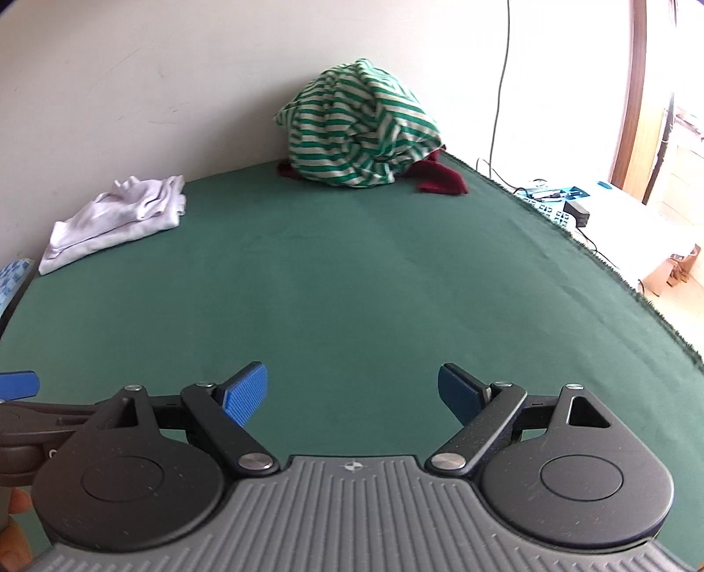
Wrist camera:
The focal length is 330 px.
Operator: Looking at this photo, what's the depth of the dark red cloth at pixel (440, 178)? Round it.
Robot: around 17 inches
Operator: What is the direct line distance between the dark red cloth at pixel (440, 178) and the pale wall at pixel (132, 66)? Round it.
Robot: around 21 inches
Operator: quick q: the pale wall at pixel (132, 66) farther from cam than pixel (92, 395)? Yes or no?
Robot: yes
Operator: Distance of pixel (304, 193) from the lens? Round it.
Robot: around 18 inches
